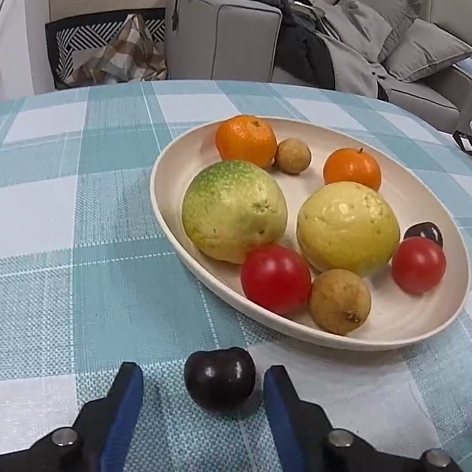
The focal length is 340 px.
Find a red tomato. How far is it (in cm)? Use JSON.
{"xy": [274, 275], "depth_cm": 12.8}
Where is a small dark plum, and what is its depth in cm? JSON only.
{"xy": [219, 377], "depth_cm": 11.2}
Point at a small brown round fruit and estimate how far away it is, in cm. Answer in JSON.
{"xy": [338, 298], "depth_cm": 12.9}
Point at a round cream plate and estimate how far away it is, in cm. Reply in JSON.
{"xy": [400, 320], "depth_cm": 15.4}
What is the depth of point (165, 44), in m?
1.20
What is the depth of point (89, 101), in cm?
30.1
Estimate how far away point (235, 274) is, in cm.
16.1
